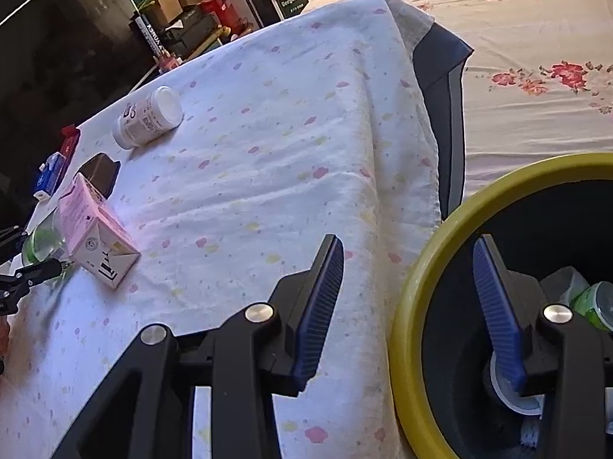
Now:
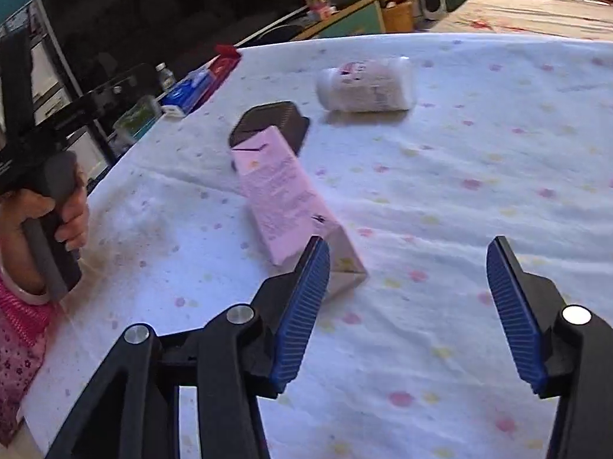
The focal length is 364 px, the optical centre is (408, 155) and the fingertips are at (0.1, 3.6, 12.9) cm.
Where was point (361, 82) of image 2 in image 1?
[135, 118]
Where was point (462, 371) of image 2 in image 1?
[186, 301]
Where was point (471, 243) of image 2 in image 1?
[196, 207]
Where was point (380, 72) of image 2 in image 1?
[144, 105]
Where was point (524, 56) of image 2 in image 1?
[257, 47]
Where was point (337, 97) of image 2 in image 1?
[126, 137]
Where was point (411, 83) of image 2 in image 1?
[175, 105]
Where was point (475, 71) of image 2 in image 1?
[223, 76]
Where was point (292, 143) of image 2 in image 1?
[105, 183]
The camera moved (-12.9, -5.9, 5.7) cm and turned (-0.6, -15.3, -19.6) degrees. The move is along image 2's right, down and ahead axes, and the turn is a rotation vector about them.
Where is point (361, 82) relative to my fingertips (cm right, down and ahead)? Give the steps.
Match in image 1: (135, 118)
Lens distortion: too large to triangulate
Estimated depth ~ 30.9 cm
Right of the camera ~ -4.0 cm
Down from the camera ~ -6.4 cm
From the fingertips = (right, down, depth) - fingertips = (-4.0, -6.4, 30.9) - (0.1, 3.6, 12.9) = (-4.1, -10.0, 18.0) cm
Would the fingertips close on that exact spot? no
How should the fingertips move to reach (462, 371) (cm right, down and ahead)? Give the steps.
Match in image 1: (186, 301)
Lens distortion: too large to triangulate
Estimated depth ~ 15.0 cm
Right of the camera ~ 2.6 cm
Down from the camera ~ 10.3 cm
From the fingertips = (right, down, depth) - fingertips = (2.6, 10.3, 15.0) - (0.1, 3.6, 12.9) = (2.5, 6.7, 2.1) cm
Would the fingertips close on that exact spot? no
